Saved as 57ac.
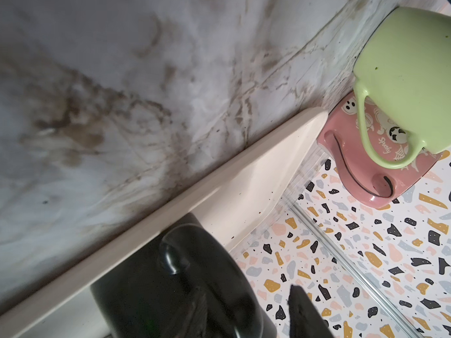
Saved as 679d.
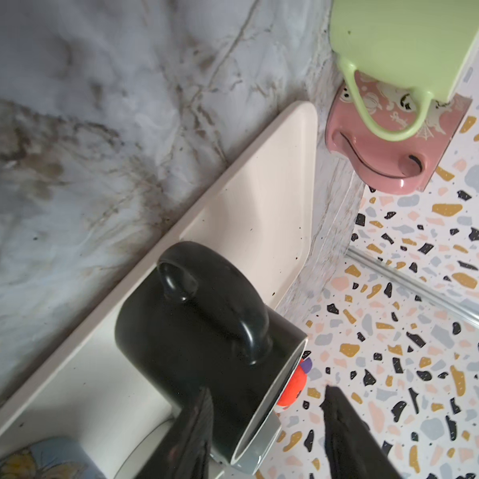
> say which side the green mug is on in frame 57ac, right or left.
Right.
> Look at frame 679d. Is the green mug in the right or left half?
Right.
